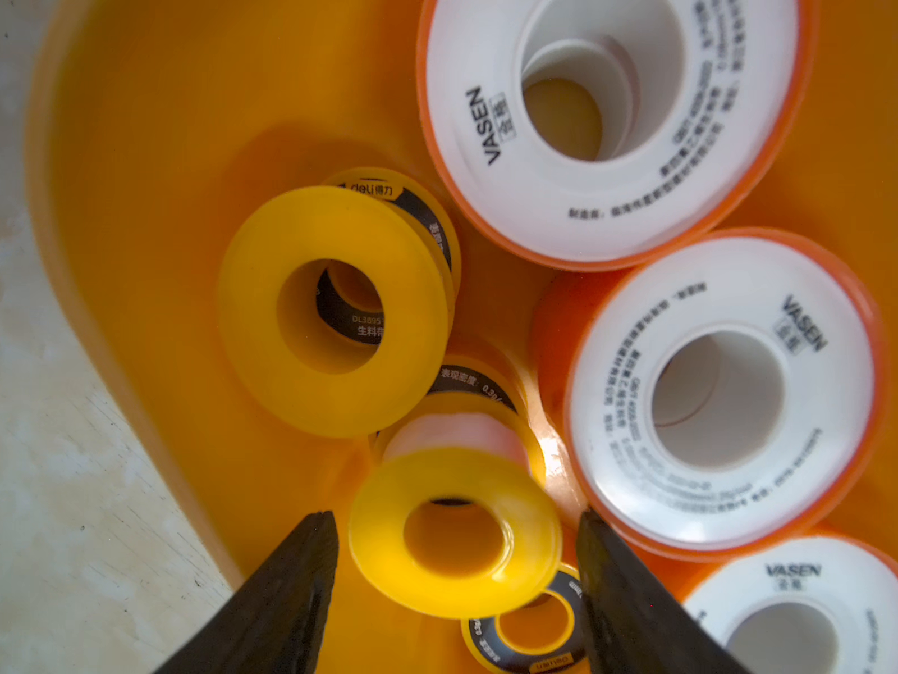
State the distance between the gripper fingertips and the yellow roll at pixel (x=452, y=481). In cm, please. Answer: 1.9 centimetres
